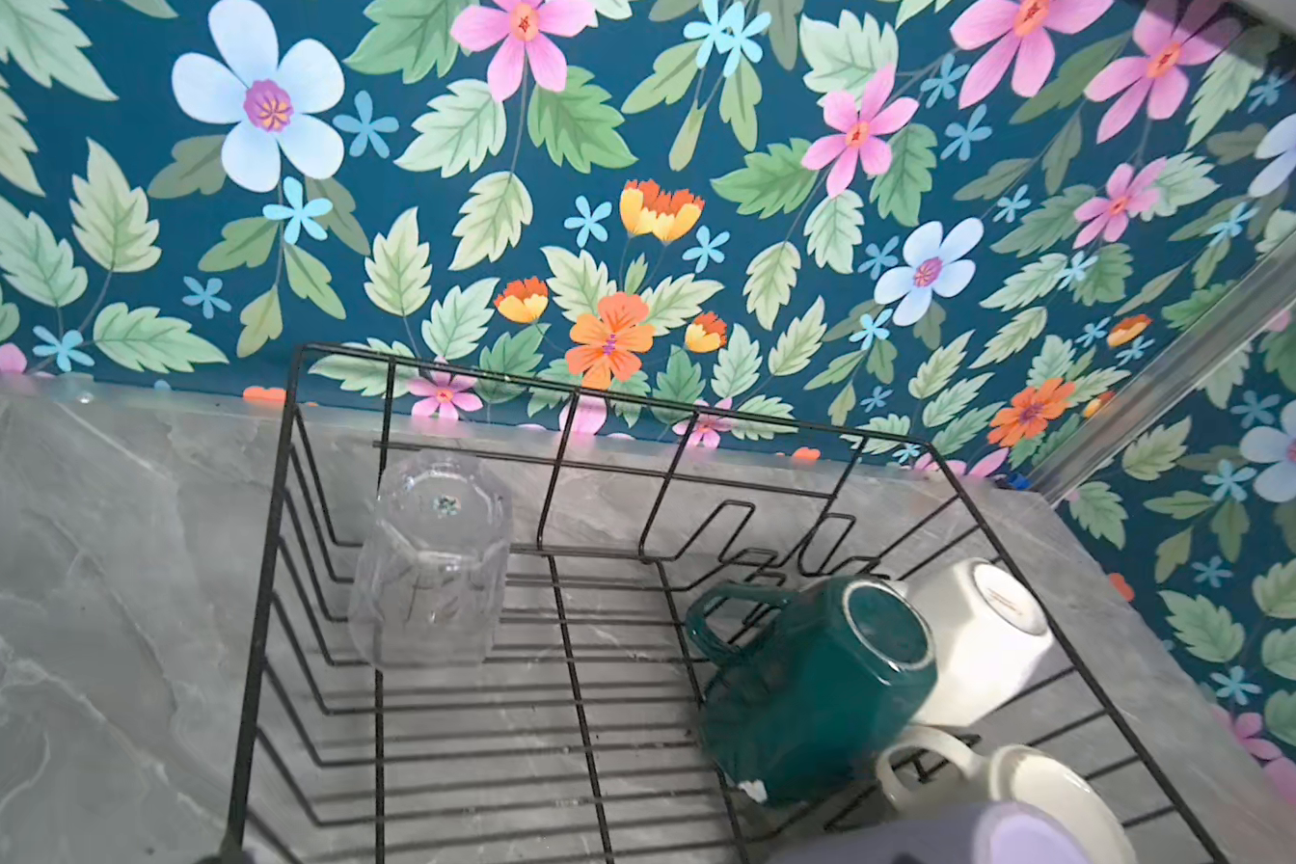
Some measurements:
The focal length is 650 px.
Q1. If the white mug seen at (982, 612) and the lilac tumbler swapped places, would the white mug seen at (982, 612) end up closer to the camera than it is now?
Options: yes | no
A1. yes

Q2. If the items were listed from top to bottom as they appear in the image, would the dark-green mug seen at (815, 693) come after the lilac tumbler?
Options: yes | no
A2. no

